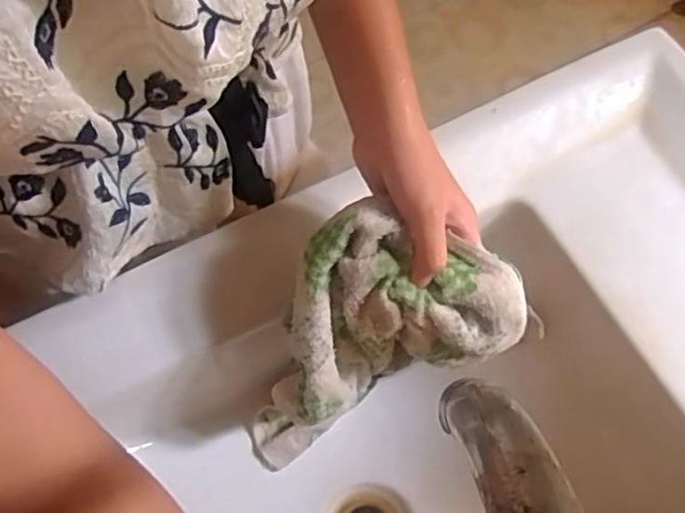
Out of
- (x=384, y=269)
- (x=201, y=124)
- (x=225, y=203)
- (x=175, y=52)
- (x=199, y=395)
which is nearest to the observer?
(x=175, y=52)

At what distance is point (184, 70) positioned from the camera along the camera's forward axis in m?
0.278

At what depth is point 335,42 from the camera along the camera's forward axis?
38.9cm

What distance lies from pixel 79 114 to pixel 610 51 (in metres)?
0.440

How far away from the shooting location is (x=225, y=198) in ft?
1.607

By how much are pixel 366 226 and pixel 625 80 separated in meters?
0.287

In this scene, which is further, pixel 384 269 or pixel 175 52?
pixel 384 269

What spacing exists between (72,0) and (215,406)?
0.383 meters

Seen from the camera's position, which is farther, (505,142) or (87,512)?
(505,142)

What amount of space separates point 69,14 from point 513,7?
1.540m

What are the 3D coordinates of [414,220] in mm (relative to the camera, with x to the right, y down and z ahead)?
(42, -21, 374)

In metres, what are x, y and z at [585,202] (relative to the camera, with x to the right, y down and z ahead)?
(0.188, -0.042, 0.499)

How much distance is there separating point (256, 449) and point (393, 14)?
1.212 feet

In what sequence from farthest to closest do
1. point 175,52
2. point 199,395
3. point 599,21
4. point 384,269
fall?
point 599,21 → point 199,395 → point 384,269 → point 175,52

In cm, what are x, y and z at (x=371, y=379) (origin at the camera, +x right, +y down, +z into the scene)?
(2.4, 10.2, 53.2)

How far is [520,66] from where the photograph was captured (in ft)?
5.049

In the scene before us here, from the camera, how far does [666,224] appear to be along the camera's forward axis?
1.609 feet

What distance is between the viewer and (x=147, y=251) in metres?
0.479

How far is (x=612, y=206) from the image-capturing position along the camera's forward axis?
19.59 inches

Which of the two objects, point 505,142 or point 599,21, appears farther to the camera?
point 599,21

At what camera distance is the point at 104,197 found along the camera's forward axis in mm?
398

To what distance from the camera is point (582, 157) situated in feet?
1.672

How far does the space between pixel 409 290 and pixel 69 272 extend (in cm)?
22.7
